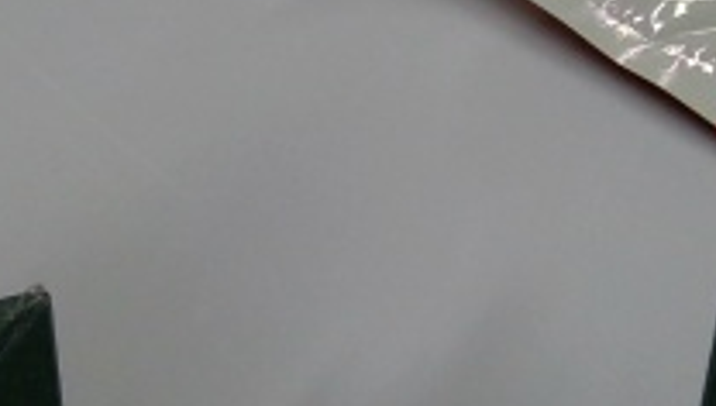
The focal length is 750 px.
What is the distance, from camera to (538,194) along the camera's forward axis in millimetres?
170

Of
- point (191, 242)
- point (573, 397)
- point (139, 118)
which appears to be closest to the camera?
point (573, 397)

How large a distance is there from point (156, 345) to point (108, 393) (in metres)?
0.014

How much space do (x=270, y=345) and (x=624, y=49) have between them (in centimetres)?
11.3

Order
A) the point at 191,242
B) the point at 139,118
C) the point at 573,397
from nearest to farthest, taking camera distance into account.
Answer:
the point at 573,397, the point at 191,242, the point at 139,118

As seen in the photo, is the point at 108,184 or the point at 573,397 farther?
the point at 108,184

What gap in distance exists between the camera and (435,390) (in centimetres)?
14.3

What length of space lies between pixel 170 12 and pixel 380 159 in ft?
0.269

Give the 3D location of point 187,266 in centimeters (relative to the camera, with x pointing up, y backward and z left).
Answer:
(-1.4, -16.3, 3.8)

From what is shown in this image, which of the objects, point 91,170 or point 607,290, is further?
point 91,170

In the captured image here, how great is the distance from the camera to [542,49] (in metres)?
0.197

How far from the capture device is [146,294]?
0.524 feet

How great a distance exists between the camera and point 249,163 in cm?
18.0

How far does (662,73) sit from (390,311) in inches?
3.49

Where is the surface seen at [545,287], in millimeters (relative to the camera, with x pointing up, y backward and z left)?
(-18, -156, -38)

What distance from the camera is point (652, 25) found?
0.193m

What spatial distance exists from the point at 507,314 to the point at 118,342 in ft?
0.266

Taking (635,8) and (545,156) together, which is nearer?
(545,156)

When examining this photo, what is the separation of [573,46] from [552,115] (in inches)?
0.96

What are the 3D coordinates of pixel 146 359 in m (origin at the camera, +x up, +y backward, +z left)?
(-0.033, -0.150, 0.044)

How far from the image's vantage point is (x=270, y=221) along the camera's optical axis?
169 mm

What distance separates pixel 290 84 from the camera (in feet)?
0.640

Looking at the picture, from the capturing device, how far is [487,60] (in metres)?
0.196
